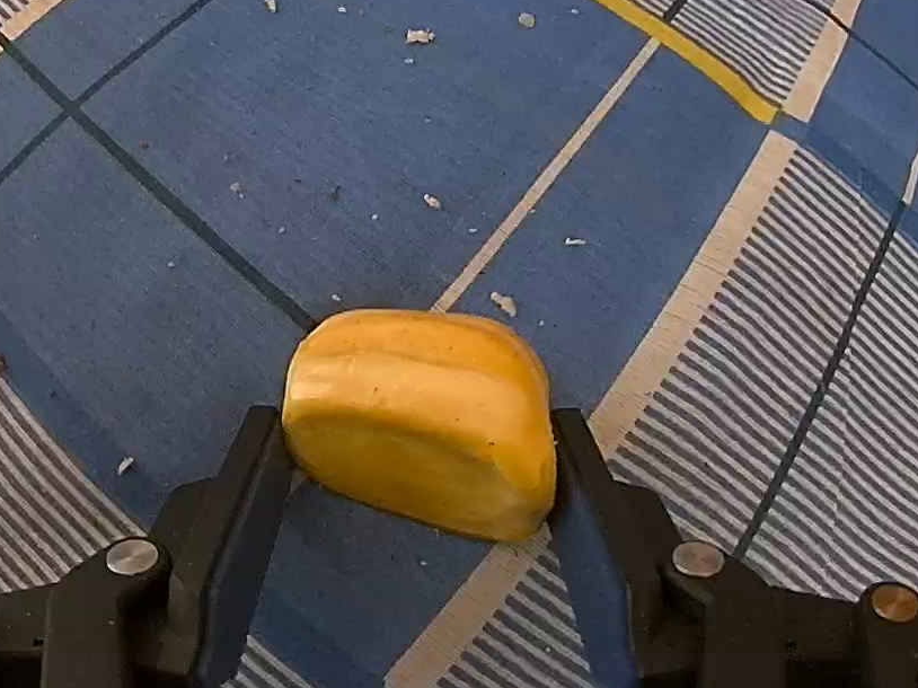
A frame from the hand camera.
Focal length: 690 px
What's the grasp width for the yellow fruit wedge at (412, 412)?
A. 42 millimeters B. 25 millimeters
A
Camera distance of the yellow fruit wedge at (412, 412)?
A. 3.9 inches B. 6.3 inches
A
